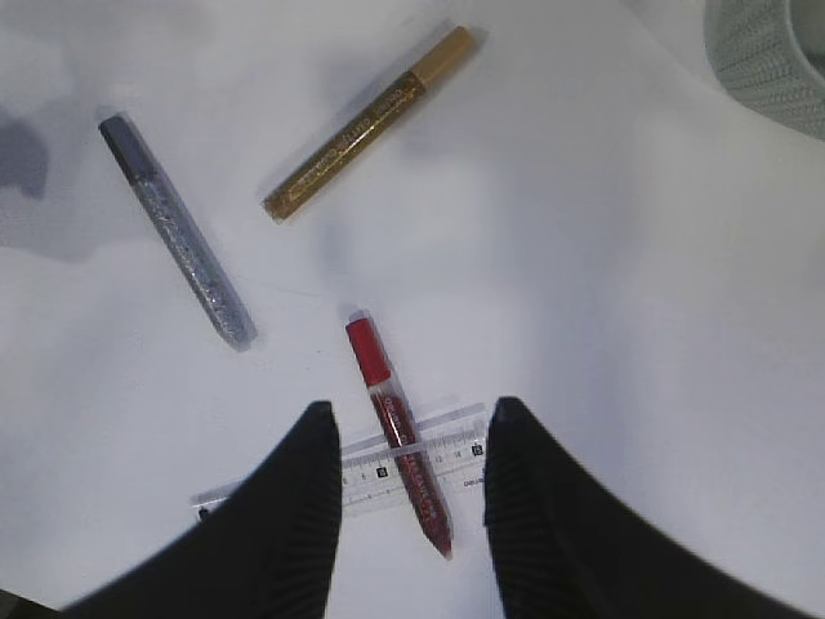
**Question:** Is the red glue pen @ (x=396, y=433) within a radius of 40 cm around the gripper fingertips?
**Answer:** Yep

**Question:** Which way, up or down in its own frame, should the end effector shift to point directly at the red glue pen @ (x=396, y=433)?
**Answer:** Go down.

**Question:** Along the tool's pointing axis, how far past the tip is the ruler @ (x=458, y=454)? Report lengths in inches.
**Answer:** That'd be 6.1 in.

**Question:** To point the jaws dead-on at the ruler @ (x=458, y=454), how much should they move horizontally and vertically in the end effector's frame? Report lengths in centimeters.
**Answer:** It's 2.7 cm to the right and 13.6 cm down.

